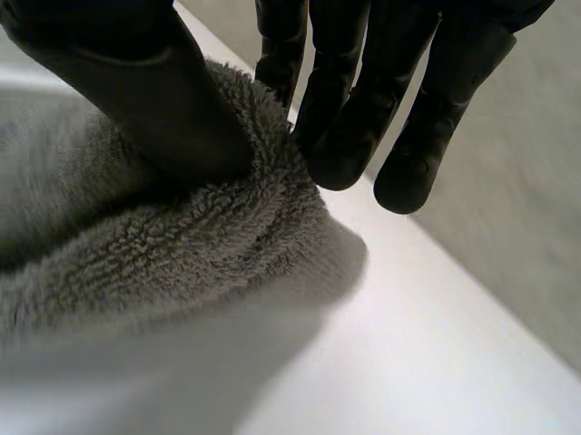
Which lies at a shorter distance from the camera: the spot at [355, 188] or the spot at [454, 345]?

the spot at [454, 345]

In this image, which is closer: the spot at [435, 370] or the spot at [502, 343]?

the spot at [435, 370]

Depth estimate for the spot at [526, 51], please.

approximately 50.6 centimetres

Estimate depth: the spot at [551, 128].

approximately 50.5 centimetres

What's the distance to the spot at [539, 323] from the camera position?

approximately 55.7 centimetres

what's the real distance the spot at [454, 345] to the spot at [526, 51]

approximately 42.4 centimetres

